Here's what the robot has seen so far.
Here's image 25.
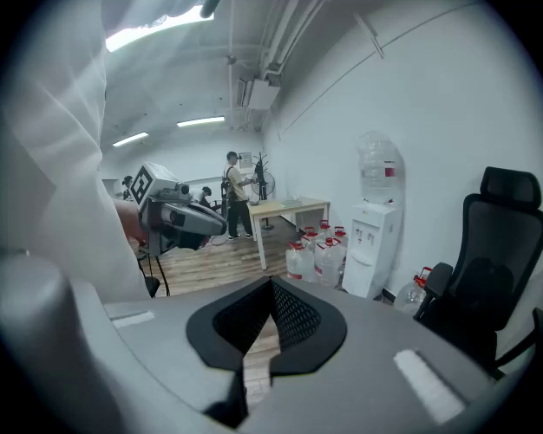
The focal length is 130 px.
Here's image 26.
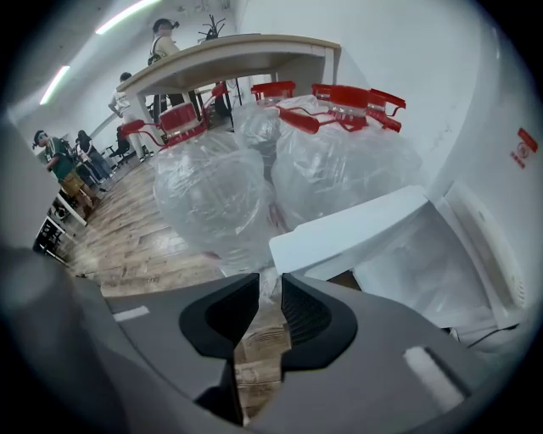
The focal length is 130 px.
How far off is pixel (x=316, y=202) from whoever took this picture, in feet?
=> 0.7 ft.
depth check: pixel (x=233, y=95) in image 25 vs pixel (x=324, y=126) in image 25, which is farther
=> Pixel (x=233, y=95) in image 25.
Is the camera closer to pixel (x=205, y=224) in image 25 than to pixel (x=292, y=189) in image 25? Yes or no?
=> Yes.
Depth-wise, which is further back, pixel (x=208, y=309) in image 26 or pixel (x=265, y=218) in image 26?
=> Pixel (x=265, y=218) in image 26.
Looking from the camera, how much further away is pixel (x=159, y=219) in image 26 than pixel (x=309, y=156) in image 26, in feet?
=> 1.9 ft.
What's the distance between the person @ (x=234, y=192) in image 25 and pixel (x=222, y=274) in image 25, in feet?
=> 5.7 ft.
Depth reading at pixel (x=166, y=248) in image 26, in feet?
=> 2.0 ft.
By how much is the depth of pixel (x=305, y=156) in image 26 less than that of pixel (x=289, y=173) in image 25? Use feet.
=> 8.0 ft.
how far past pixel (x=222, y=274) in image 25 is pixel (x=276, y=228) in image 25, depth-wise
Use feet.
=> 4.4 ft.
